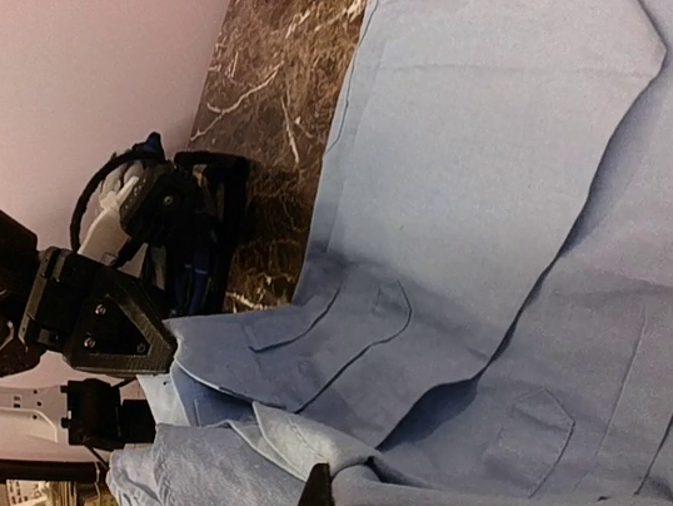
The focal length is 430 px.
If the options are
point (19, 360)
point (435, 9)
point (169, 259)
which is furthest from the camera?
point (169, 259)

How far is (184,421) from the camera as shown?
17.4 centimetres

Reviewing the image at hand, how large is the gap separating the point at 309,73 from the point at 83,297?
0.261 meters

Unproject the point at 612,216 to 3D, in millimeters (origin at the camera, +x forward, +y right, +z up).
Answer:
(147, 111, 15)

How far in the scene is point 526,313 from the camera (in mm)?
174

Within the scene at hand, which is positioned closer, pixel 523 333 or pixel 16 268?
pixel 523 333

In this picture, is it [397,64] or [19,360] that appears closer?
[397,64]

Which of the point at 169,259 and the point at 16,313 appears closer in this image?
the point at 16,313

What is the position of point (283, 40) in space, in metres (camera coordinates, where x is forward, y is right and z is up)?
(0.414, -0.056, 0.224)

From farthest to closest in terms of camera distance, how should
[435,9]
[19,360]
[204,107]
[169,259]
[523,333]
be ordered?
[204,107], [169,259], [19,360], [435,9], [523,333]

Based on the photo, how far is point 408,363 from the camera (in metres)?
0.208

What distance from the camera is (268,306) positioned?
0.354 meters

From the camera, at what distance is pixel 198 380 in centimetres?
18.1

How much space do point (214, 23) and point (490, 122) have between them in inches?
25.81

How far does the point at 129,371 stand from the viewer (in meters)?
0.206

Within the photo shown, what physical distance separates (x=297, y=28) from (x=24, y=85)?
473 mm

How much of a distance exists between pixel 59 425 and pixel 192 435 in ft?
1.399

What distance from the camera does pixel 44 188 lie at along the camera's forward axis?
576 millimetres

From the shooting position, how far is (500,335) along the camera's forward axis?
0.592ft

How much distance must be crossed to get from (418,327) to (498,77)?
0.138 m

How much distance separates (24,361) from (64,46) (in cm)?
52.5

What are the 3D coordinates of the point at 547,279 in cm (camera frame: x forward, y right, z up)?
(16.8, 9.0, -1.1)

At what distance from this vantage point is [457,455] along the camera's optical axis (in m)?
0.169
